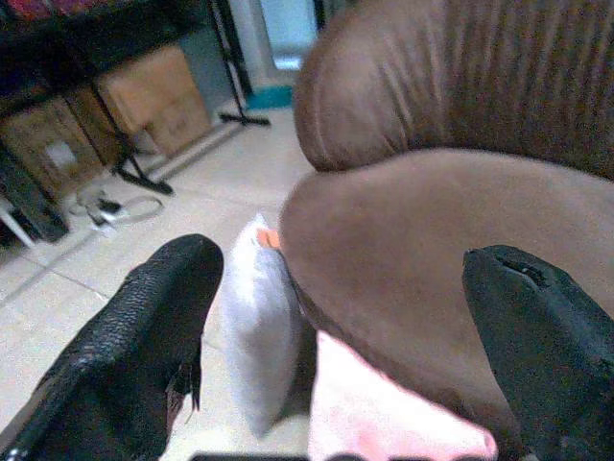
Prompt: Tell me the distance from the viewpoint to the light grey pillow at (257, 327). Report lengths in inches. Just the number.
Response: 24.1

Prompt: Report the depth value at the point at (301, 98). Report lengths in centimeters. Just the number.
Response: 78.5

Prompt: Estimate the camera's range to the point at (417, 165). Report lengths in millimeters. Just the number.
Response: 799

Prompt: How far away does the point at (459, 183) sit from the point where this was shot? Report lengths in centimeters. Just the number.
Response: 70.2

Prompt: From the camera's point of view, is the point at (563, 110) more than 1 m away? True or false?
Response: False

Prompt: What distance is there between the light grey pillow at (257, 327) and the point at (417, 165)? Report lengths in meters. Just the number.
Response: 0.455

